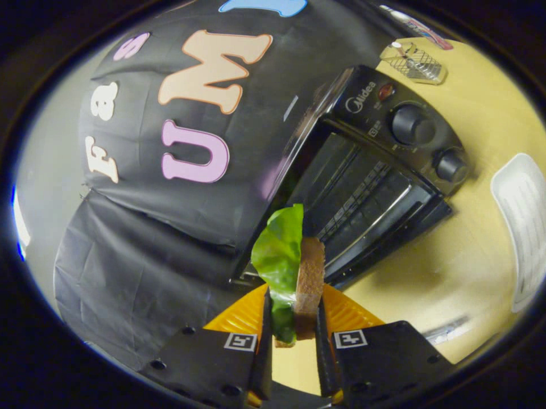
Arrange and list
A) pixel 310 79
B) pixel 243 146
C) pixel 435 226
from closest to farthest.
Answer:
pixel 435 226 < pixel 310 79 < pixel 243 146

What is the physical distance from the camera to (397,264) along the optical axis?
215 mm

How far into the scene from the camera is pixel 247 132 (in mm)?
594

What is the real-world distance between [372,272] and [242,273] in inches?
8.28

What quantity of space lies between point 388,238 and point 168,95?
2.498ft

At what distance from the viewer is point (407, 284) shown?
0.601ft

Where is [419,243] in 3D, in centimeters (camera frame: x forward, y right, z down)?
(19.1, 19.8, 6.0)

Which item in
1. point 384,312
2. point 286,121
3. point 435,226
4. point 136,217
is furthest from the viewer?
point 136,217

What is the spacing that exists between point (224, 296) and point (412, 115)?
99.2 centimetres

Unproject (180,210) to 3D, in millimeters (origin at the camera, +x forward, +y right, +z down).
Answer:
(862, -469, 30)

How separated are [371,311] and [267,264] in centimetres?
24.5

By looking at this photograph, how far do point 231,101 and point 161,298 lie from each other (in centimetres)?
101.4

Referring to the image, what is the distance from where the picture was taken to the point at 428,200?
16.2 cm

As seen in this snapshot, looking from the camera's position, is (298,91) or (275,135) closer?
(298,91)

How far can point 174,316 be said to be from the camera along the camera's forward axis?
661 mm

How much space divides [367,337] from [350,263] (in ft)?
0.718

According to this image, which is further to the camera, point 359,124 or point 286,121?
point 286,121

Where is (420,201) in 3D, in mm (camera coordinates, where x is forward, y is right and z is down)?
(171, 173, -6)

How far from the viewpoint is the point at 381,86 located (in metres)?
0.085

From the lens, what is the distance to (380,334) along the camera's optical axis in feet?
0.174

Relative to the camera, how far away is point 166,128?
0.560 m

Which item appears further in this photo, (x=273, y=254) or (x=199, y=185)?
(x=199, y=185)

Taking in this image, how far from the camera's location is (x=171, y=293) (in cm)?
72.1
